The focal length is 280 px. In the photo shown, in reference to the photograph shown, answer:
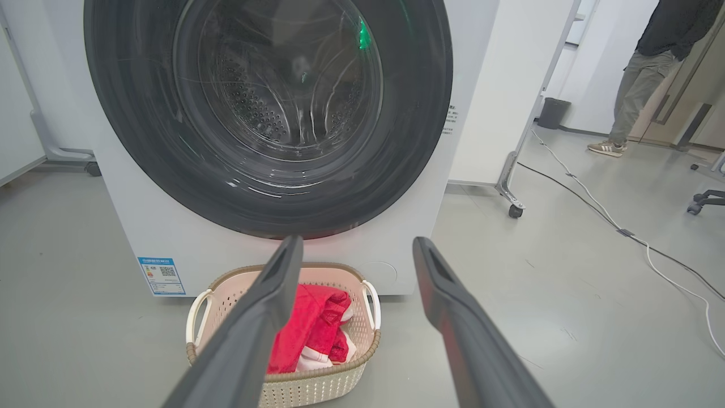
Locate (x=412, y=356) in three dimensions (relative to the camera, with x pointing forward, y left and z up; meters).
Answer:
(0.549, -0.095, -0.282)

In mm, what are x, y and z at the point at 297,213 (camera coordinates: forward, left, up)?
(455, 110, 4)

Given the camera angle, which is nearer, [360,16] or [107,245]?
[360,16]

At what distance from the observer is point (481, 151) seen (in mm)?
1061

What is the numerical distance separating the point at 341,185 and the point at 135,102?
0.299 meters

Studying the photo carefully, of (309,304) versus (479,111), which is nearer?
(309,304)

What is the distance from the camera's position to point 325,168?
1.501 ft

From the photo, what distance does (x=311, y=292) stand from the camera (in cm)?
49.6

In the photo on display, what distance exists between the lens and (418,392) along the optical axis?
49.1cm

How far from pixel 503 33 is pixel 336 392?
106.6 centimetres

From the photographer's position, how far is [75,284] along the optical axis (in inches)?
20.89

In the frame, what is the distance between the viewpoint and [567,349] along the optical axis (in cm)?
64.4

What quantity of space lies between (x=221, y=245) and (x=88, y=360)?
0.271 m

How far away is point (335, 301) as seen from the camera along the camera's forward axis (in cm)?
49.6

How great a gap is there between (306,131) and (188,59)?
18.4 centimetres

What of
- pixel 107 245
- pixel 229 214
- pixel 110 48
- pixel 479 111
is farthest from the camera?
pixel 479 111

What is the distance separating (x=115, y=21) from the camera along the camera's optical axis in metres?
0.301

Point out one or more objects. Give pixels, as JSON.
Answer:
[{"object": "person", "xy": [637, 91]}]
